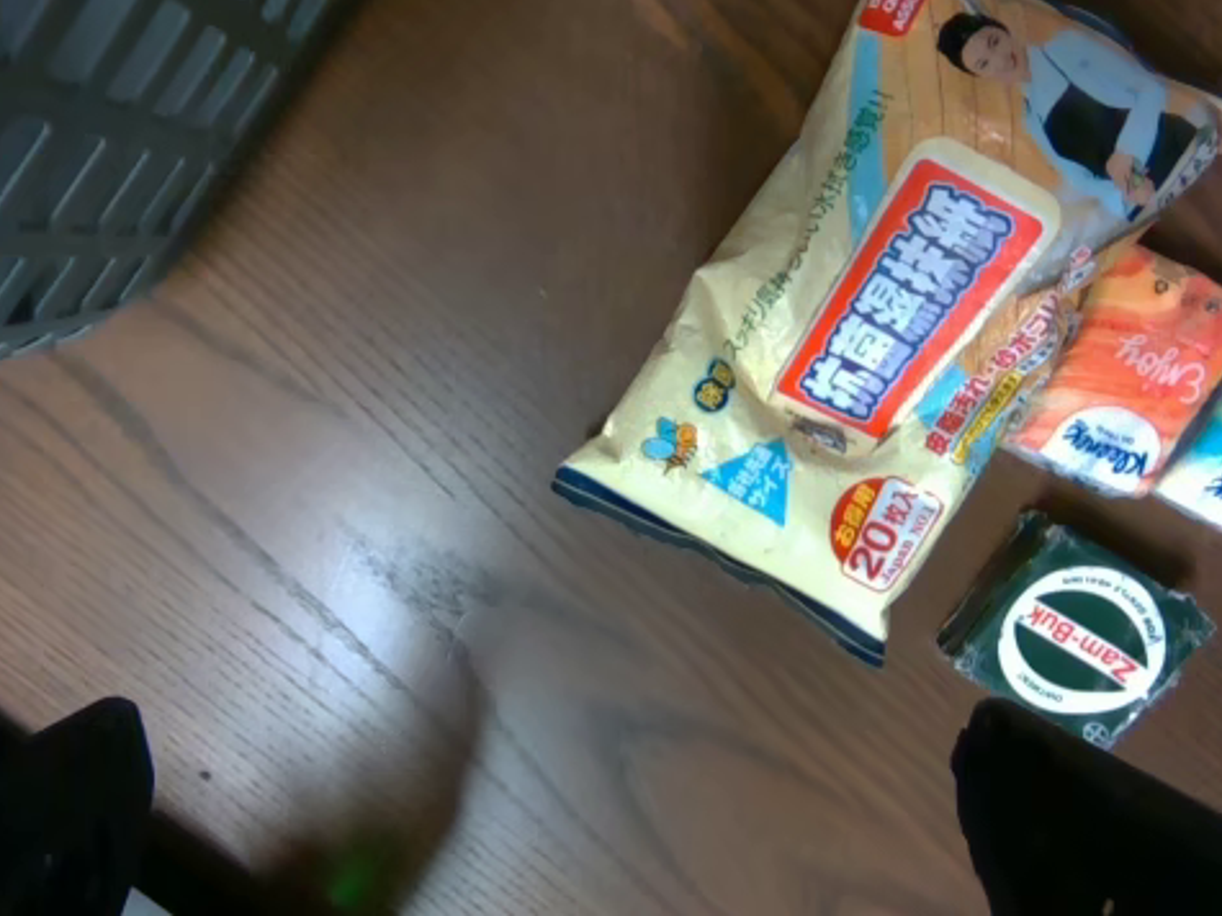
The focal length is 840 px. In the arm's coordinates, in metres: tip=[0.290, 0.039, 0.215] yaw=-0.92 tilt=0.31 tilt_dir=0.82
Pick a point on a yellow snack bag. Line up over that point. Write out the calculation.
Yellow snack bag: pixel (899, 325)
Spot straight below the gripper: (572, 469)
Error right in the picture ≈ 0.103 m
Error up in the picture ≈ 0.050 m
Picture right, in the arm's axes = (cos(yaw), sin(yaw)) = (cos(-0.92), sin(-0.92)) = (0.606, -0.796)
Picture up, in the arm's axes = (-sin(yaw), cos(yaw)) = (0.796, 0.606)
Move = error right × picture right + error up × picture up = 0.103 × (0.606, -0.796) + 0.050 × (0.796, 0.606) = (0.102, -0.052) m
Target = tip + move = (0.290, 0.039) + (0.102, -0.052) = (0.392, -0.013) m
Length of the move = √(0.102² + (-0.052)²) = 0.114 m
Lined up before moving (within 0.02 m)? 0.114 ≥ 0.02, so no
